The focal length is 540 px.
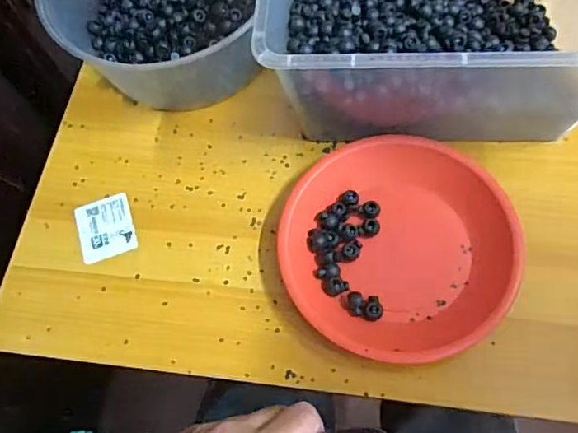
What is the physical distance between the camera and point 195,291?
0.468m

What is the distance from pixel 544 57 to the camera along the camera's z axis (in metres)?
0.366

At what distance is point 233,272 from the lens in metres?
0.473

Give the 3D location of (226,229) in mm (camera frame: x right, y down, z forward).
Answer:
(-57, 12, 490)

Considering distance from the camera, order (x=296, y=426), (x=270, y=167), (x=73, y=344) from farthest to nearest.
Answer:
(x=270, y=167)
(x=73, y=344)
(x=296, y=426)

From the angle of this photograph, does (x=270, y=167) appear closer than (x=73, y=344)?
No

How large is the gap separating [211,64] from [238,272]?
208 mm

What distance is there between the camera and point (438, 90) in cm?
43.1

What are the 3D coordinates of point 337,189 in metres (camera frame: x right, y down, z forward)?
(0.044, -0.024, 0.481)

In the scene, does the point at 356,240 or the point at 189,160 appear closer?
the point at 356,240

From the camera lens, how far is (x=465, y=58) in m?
0.369

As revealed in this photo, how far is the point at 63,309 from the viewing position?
47.2 centimetres

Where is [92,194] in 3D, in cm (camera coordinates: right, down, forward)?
(-18.6, -2.1, 51.8)

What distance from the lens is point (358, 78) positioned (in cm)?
42.3

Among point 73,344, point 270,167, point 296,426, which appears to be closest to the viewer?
point 296,426

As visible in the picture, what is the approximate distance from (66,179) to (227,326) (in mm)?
218

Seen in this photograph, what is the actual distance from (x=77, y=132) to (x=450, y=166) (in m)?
0.366

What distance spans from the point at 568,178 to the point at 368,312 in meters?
0.236

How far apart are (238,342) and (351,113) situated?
0.216 metres

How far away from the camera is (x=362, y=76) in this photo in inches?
16.66

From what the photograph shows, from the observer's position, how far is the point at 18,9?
549 millimetres

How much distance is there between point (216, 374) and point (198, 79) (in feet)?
0.926
